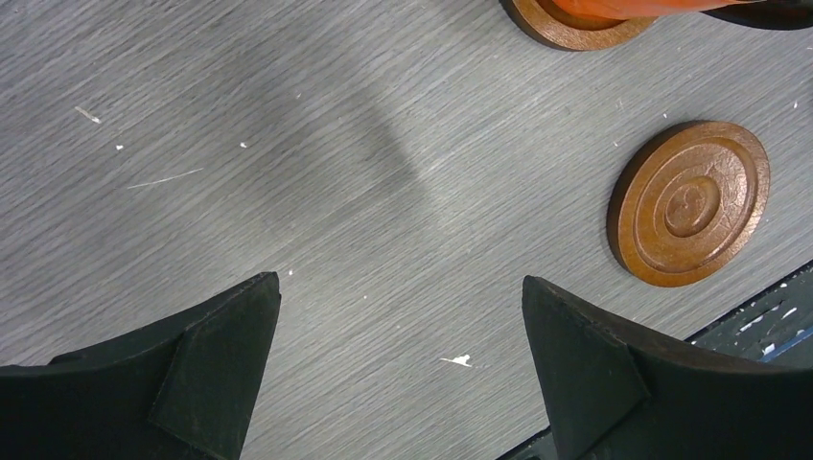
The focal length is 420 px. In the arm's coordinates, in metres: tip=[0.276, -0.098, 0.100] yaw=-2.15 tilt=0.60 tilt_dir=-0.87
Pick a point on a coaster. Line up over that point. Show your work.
Coaster: pixel (689, 194)
Going straight down, the gripper lands at: (371, 219)
Offset right in the picture ≈ 0.199 m
Offset up in the picture ≈ 0.007 m
Picture right, in the arm's axes = (cos(yaw), sin(yaw)) = (cos(-2.15), sin(-2.15)) = (-0.547, -0.837)
Picture up, in the arm's axes = (-sin(yaw), cos(yaw)) = (0.837, -0.547)
Move = offset right × picture right + offset up × picture up = 0.199 × (-0.547, -0.837) + 0.007 × (0.837, -0.547) = (-0.103, -0.170) m
Goal = tip + move = (0.276, -0.098) + (-0.103, -0.170) = (0.173, -0.268) m
Length of the move = √((-0.103)² + (-0.170)²) = 0.199 m
Lined up before the move (within 0.02 m)? 0.199 ≥ 0.02, so no
